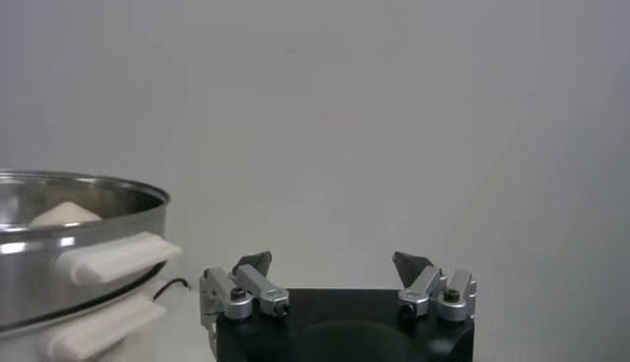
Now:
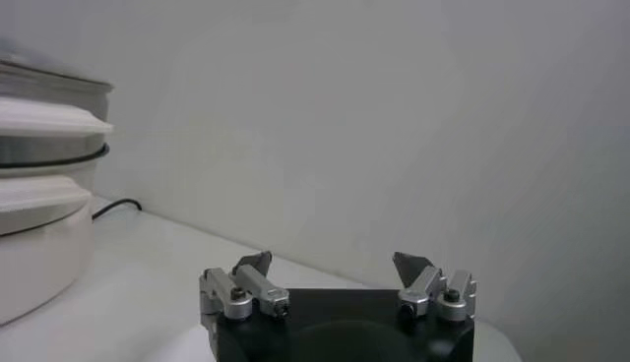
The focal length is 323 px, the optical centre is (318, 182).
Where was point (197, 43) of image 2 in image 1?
[230, 130]
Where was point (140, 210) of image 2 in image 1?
[186, 286]
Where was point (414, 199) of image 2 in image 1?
[452, 261]
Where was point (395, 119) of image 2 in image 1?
[423, 187]
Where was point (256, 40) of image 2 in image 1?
[284, 124]
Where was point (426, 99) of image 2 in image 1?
[452, 166]
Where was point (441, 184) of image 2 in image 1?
[477, 245]
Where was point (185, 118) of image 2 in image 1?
[224, 198]
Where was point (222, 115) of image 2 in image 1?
[258, 193]
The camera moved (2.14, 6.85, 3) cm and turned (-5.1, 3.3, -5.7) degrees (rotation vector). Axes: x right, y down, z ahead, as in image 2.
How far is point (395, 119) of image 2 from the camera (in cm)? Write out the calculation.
Match in image 1: (423, 187)
Lens distortion: small
With the camera's turn undone = (423, 187) rotated by (5.1, -3.3, 5.7) degrees = (403, 168)
Parallax in y = 168 − 119 = 49 px
Pixels from centre = 168 − 182 = -14 px
Depth = (focal length × move down − pixels from centre × move ahead) / parallax = (323 × 6.85 − (-14) × 3) / 49 = (2212.55 − (-42)) / 49 = 2254.55 / 49 = 46.0 cm
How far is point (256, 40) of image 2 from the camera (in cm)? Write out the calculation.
Match in image 1: (284, 124)
Lens distortion: small
With the camera's turn undone = (284, 124) rotated by (5.1, -3.3, 5.7) degrees = (272, 89)
Parallax in y = 89 − 40 = 49 px
Pixels from centre = 89 − 182 = -93 px
Depth = (focal length × move down − pixels from centre × move ahead) / parallax = (323 × 6.85 − (-93) × 3) / 49 = (2212.55 − (-279)) / 49 = 2491.55 / 49 = 50.8 cm
